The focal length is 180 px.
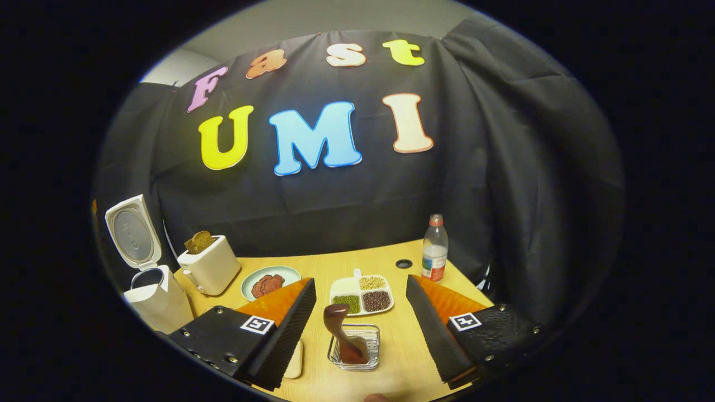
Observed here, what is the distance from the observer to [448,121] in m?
0.60

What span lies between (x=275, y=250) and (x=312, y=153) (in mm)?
491

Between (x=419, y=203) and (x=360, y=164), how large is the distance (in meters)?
0.28

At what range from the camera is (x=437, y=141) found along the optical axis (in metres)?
0.63

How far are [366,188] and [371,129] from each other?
259mm

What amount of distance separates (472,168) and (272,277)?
2.784ft

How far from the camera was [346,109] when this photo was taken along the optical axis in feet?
1.97

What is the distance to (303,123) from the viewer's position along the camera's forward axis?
603 mm

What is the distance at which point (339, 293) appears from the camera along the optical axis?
404mm

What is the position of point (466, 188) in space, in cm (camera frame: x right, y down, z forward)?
(42.8, -7.1, 61.5)

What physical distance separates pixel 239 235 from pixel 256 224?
0.432 ft

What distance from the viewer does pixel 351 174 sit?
650 mm

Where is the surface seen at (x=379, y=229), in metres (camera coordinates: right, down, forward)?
(0.079, 0.111, 0.693)

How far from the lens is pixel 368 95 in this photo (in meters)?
0.59

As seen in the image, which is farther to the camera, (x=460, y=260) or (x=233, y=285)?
(x=460, y=260)

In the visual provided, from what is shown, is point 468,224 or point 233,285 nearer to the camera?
point 233,285

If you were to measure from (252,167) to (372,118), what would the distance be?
1.735ft

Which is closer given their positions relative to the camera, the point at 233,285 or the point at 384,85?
the point at 233,285

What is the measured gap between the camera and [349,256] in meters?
0.62

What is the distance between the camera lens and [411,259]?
543 millimetres

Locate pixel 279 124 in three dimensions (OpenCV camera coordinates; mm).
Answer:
(-320, -364, 597)
